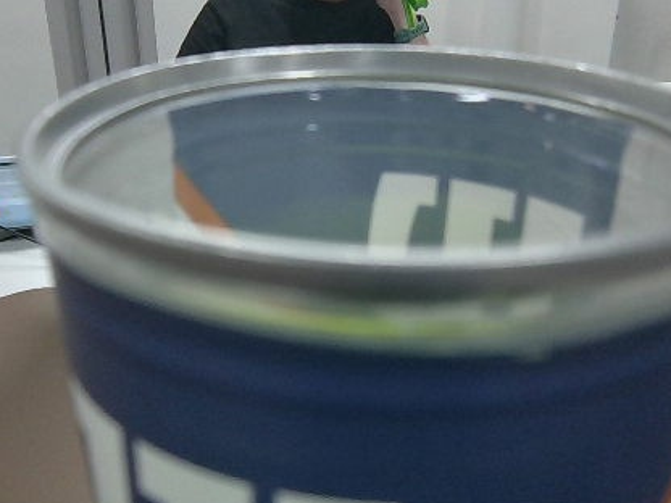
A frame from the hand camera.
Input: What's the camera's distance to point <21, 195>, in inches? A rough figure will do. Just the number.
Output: 35
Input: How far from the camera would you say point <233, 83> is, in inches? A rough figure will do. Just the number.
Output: 9
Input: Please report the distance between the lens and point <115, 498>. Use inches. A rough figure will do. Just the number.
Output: 6
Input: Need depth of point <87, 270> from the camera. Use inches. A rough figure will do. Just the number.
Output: 5
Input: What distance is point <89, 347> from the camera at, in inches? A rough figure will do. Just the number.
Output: 5
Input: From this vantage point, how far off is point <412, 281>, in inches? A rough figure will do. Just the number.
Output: 5
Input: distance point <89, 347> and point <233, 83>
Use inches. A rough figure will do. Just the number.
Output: 4
